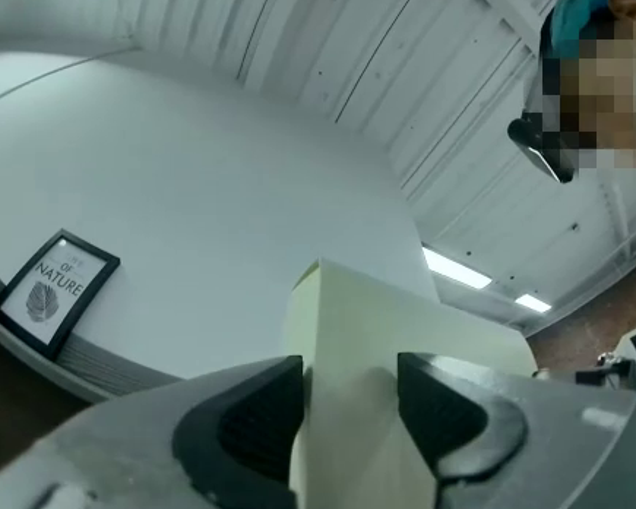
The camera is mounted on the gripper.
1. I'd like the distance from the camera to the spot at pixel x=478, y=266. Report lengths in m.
Approx. 2.32 m.
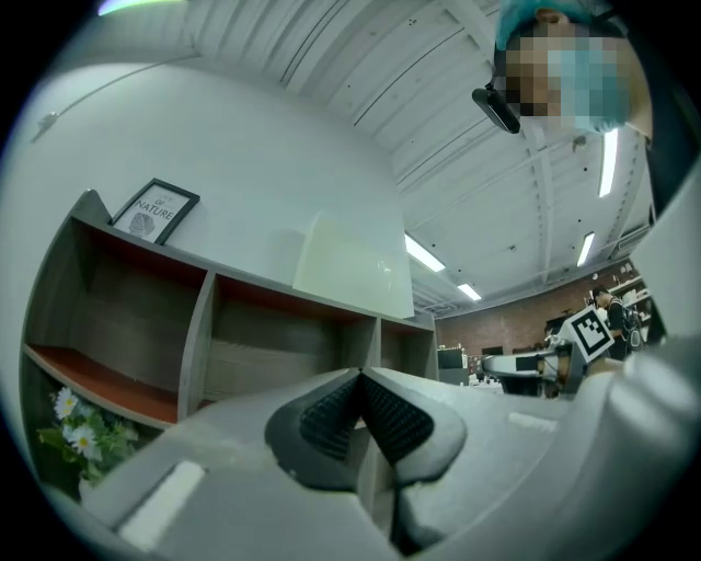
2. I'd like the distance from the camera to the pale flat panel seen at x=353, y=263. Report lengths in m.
Approx. 0.55 m.
